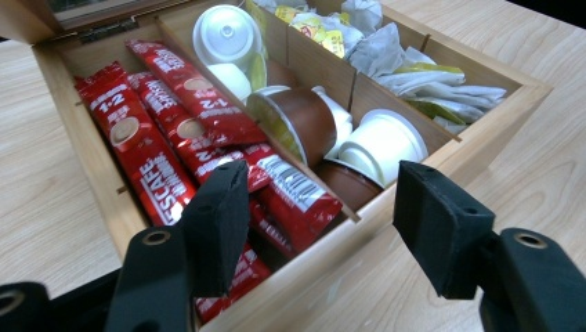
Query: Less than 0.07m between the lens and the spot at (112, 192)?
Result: No
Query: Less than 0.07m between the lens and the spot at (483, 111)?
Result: No
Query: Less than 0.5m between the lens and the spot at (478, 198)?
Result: Yes
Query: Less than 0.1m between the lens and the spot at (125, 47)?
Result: No
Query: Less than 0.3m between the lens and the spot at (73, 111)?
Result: Yes
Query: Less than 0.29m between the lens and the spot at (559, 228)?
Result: Yes
